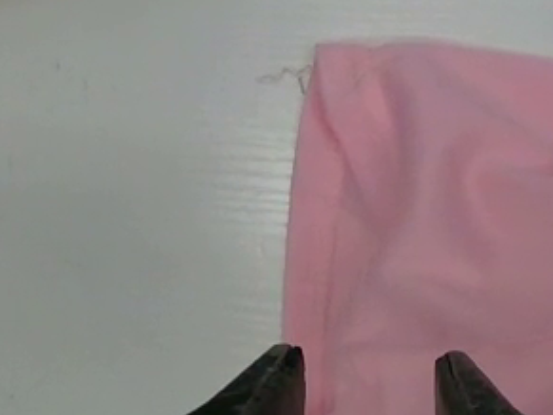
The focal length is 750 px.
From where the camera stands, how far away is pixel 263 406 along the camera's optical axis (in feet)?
0.374

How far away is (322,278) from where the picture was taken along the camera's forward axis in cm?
26.3

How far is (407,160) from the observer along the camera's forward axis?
25.5cm

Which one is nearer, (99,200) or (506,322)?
(506,322)

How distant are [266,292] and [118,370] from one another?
66 mm

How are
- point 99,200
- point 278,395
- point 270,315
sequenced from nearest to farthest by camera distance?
1. point 278,395
2. point 270,315
3. point 99,200

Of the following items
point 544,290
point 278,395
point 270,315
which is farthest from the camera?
point 270,315

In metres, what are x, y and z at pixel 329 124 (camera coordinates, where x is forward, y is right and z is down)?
(0.264, 0.019, -0.029)

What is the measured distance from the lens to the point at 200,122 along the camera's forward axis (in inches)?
10.96

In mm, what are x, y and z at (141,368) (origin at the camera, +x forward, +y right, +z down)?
(284, -50, 60)

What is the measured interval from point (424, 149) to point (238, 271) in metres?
0.080

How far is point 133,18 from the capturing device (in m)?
0.287

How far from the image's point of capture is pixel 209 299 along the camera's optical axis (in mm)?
276

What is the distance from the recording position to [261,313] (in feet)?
0.886

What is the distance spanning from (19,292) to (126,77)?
0.091m

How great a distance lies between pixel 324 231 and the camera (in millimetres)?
264

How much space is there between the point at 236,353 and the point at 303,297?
1.28 inches

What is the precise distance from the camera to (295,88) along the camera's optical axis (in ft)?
0.879

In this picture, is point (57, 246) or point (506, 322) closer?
point (506, 322)

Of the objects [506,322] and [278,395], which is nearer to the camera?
[278,395]

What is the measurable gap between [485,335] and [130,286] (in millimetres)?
132

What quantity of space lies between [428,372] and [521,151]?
0.269ft

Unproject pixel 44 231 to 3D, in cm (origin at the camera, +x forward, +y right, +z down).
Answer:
(29.6, -8.6, 1.0)
